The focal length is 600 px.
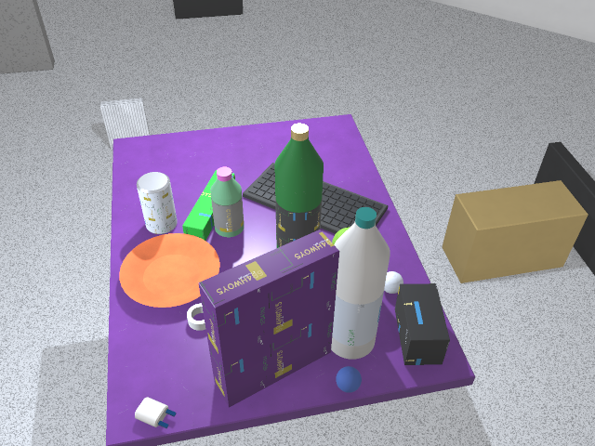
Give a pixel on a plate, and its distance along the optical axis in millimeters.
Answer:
(168, 269), 1193 millimeters

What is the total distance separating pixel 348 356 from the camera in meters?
1.047

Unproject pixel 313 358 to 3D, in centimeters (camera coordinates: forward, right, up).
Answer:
(103.9, 2.8, -23.5)

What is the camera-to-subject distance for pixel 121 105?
2.593 metres

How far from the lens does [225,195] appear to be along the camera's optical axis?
119.0 centimetres

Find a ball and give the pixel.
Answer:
(349, 379)

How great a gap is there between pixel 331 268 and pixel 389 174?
1.804 meters

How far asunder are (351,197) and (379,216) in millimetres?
82

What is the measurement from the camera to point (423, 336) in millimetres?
997

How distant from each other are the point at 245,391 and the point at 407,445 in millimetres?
942

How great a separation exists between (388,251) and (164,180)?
519 mm

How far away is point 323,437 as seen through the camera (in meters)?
1.761

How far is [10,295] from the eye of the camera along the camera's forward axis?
2131mm

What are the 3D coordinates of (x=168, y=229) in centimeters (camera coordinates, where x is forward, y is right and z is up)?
(126.6, -27.1, -1.5)

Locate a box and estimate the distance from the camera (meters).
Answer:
(421, 324), 1.014 meters

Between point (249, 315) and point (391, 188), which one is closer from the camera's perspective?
point (249, 315)

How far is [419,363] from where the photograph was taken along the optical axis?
1.041m

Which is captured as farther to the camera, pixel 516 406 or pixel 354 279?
pixel 516 406

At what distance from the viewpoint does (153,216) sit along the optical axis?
1.230 meters
